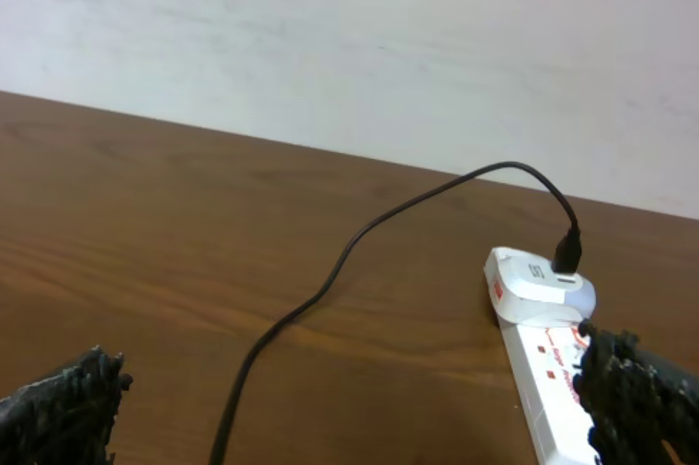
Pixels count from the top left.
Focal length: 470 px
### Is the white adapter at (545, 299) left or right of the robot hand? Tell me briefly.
Confirmed: right.

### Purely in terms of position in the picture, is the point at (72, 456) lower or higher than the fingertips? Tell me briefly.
The point at (72, 456) is lower in the picture.

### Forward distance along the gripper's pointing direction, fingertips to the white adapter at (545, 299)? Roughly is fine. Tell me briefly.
20 cm forward.

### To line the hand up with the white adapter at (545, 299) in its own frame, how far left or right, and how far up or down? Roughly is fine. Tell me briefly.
Move 14 cm right and 12 cm down.

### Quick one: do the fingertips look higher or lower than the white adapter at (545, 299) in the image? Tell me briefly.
In the image, the fingertips appear lower than the white adapter at (545, 299).

